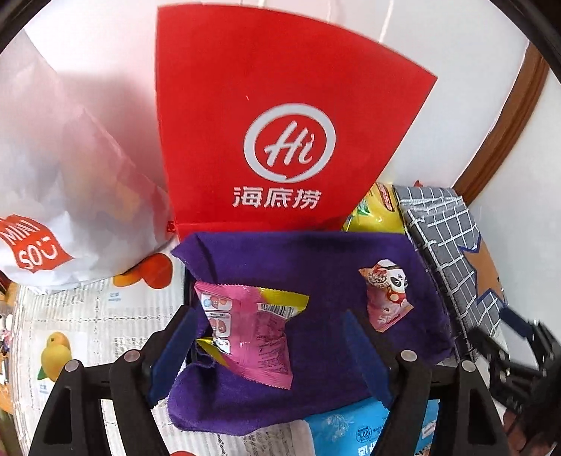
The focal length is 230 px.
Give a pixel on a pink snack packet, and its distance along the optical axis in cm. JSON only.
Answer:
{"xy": [253, 338], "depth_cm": 17.3}

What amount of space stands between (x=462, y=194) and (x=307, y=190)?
559 millimetres

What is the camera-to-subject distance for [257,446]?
0.147 m

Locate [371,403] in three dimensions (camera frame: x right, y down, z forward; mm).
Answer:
(86, 155, 150)

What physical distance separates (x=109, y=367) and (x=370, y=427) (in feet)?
0.661

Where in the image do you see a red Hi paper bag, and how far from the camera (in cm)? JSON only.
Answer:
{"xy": [285, 137], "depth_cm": 18.8}

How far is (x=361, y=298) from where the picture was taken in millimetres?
283

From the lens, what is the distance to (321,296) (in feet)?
0.905

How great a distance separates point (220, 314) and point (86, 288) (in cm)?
19.3

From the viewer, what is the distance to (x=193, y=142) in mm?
170

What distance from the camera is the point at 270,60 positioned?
0.130 meters

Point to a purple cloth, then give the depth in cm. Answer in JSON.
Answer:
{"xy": [311, 265], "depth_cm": 29.9}

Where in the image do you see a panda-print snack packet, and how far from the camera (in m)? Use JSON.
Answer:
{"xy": [386, 295], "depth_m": 0.246}

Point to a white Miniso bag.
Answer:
[42,197]

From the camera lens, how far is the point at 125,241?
0.669ft

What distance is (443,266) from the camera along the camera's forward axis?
11.34 inches

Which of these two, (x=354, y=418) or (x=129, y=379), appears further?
(x=354, y=418)

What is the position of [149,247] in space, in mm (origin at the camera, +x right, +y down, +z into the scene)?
(-159, 21, 247)

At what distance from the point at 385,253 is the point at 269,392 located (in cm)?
26.0

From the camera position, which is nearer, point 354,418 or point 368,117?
point 354,418

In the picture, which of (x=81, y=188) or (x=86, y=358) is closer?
(x=81, y=188)

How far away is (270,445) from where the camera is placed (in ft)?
0.491
